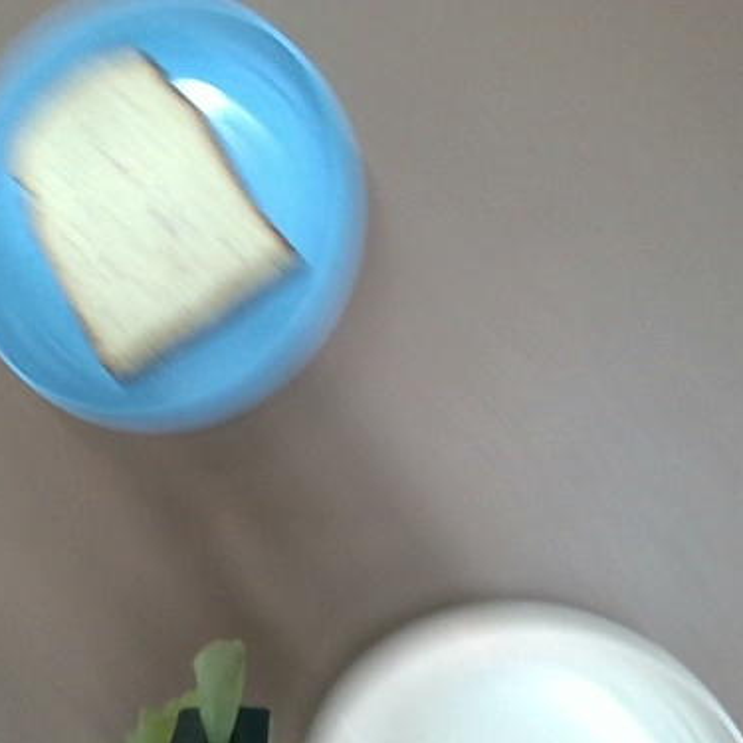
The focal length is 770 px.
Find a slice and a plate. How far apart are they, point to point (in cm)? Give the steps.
Slice: pixel (157, 238), depth: about 35.0 cm
Plate: pixel (284, 129), depth: about 35.2 cm
Gap across the image: about 7.7 cm
Depth gap = 35.2 - 35.0 = 0.2 cm
Total distance = sqrt(gap across the image^2 + depth gap^2) = sqrt(7.7^2 + 0.2^2) = 7.7 cm
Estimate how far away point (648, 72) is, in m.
0.333
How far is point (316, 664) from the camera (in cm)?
37.1
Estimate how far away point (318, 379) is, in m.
0.367
